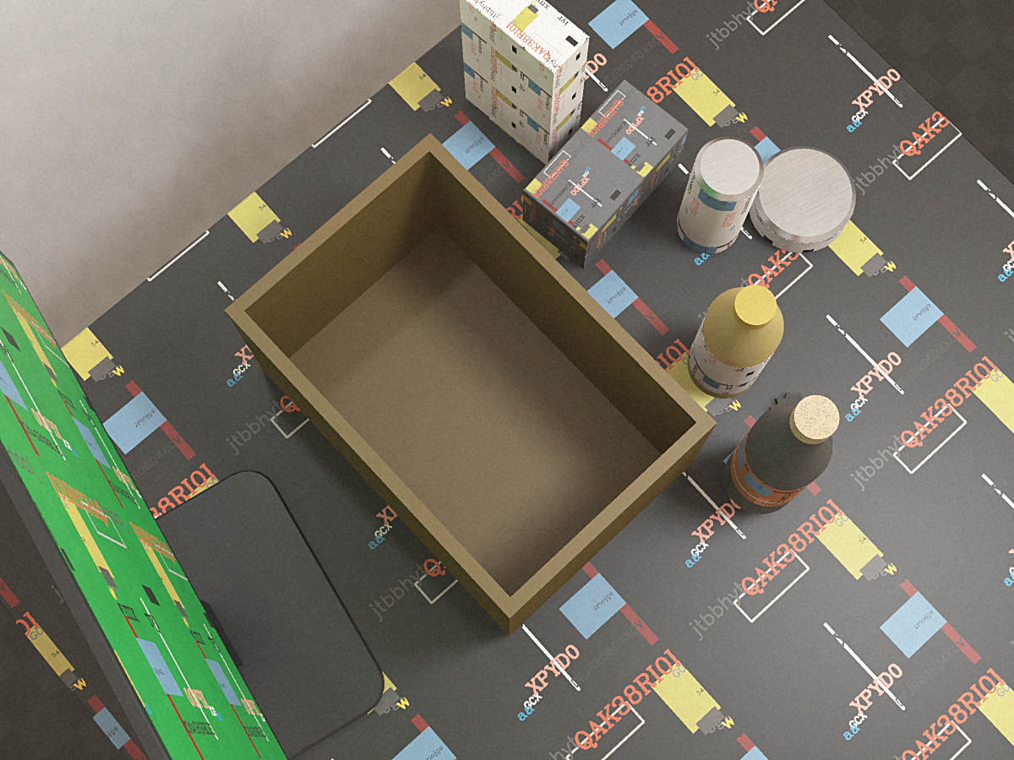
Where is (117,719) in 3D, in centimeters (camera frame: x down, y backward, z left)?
(26.6, -118.8, 30.5)

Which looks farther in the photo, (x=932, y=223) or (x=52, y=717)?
(x=52, y=717)

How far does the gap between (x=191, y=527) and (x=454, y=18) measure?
914mm

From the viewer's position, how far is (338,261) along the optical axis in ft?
3.799

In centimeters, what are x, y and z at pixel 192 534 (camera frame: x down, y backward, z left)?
(12.3, -121.2, 25.1)

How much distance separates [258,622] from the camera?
1.195m

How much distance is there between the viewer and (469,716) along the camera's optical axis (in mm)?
1188

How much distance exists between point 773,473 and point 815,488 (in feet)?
0.518

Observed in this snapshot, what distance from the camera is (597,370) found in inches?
47.13

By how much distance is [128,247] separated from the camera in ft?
5.728

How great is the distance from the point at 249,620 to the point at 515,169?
0.437 m

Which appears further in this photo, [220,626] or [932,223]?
[932,223]

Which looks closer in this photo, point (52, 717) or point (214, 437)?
point (214, 437)

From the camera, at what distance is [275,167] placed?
73.51 inches

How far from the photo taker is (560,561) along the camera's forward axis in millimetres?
1047

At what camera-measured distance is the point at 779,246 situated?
1270 mm

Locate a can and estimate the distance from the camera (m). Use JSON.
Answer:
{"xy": [719, 194], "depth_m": 1.149}

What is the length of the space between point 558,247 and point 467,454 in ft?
0.630
